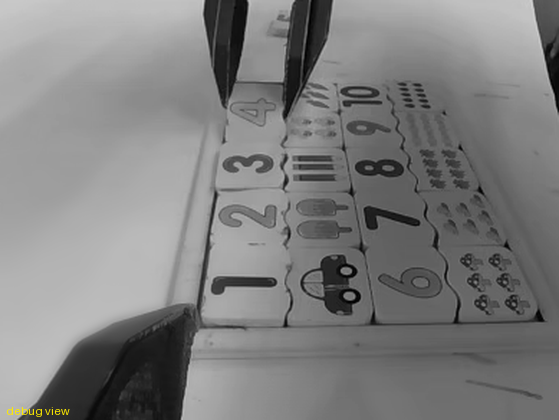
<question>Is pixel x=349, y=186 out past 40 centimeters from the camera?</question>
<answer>No.</answer>
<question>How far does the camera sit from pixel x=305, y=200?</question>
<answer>23.0 centimeters.</answer>
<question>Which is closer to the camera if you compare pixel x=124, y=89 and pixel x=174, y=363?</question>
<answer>Pixel x=174, y=363.</answer>
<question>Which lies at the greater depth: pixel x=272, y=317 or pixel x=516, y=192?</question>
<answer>Pixel x=516, y=192.</answer>
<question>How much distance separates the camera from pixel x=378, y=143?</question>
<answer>26.7 centimeters.</answer>
